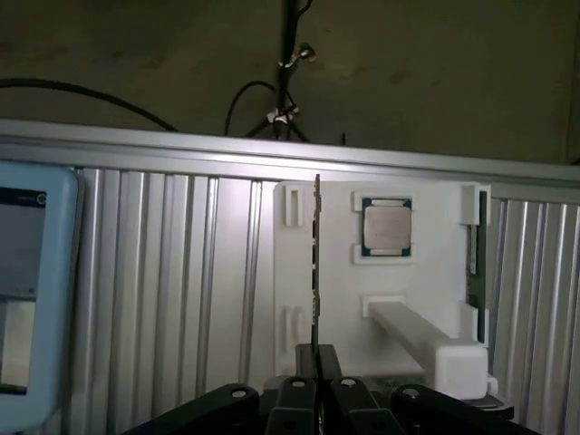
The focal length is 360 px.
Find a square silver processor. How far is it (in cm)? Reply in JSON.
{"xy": [387, 217], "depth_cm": 31.5}
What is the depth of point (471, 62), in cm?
123.4
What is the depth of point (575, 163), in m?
1.225
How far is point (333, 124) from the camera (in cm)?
118.6
